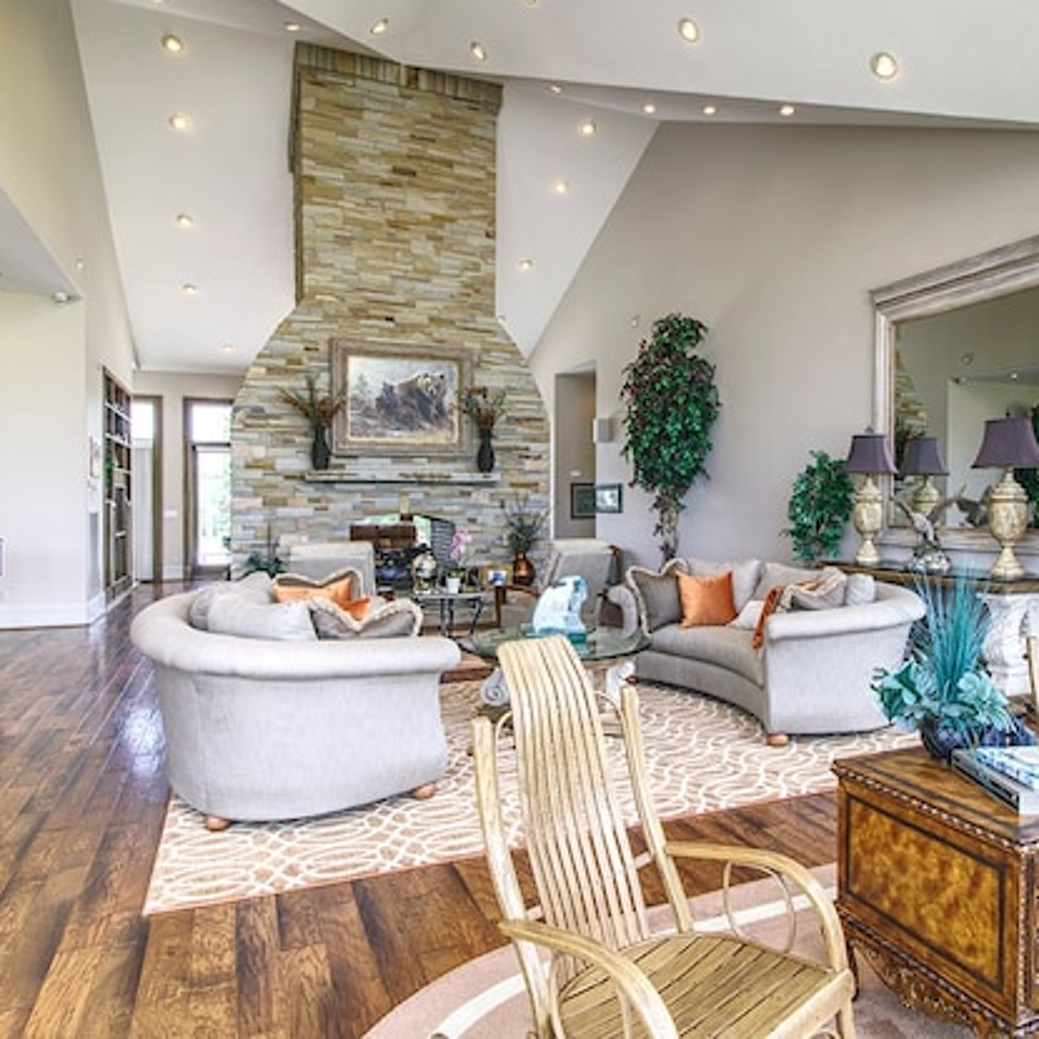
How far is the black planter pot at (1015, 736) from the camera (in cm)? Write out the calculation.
Opposite edges: (921, 741), (1036, 737)
Actual size ≈ 28.3 cm
Apparent size = sqrt((1036 - 921)^2 + (741 - 737)^2) = 115 px
Focal length ≈ 830 px
Distance from the camera = focal length * actual size / apparent size = 830 * 28.3 / 115 = 204.3 cm
